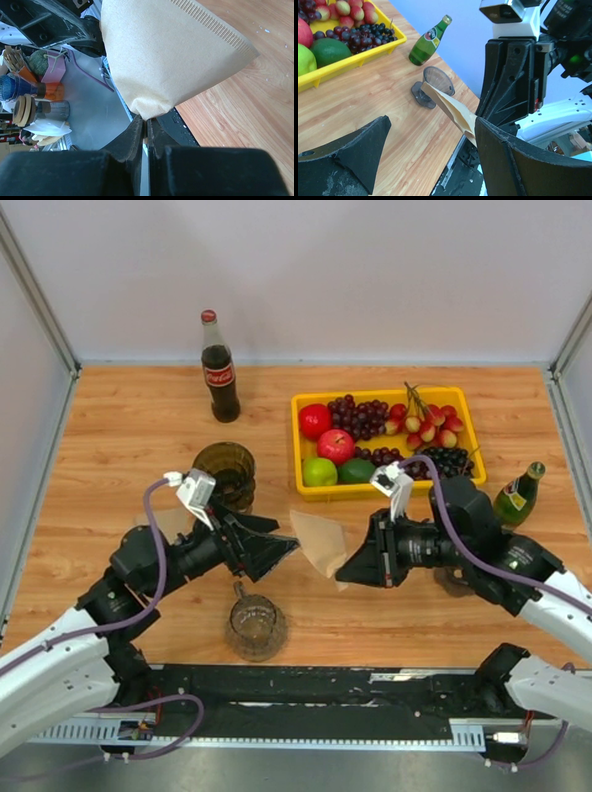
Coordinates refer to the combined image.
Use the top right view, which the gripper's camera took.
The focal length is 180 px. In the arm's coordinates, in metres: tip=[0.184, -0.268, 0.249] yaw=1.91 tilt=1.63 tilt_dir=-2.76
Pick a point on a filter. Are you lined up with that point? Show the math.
Filter: at (455, 110)
Spot straight below the gripper: (350, 191)
Gap right in the image ≈ 0.046 m
Gap up in the image ≈ 0.042 m
Image right, in the arm's axes = (cos(yaw), sin(yaw)) = (cos(1.91), sin(1.91)) = (-0.333, 0.943)
Image up, in the arm's axes = (-sin(yaw), cos(yaw)) = (-0.943, -0.333)
Move = gap right · image right + gap up · image up = 0.046 · (-0.333, 0.943) + 0.042 · (-0.943, -0.333) = (-0.055, 0.029) m
Goal = tip + move = (0.184, -0.268) + (-0.055, 0.029) = (0.129, -0.239) m
Length of the move = √((-0.055)² + 0.029²) = 0.062 m
Lined up (within 0.02 m)? 0.062 ≥ 0.02, so no
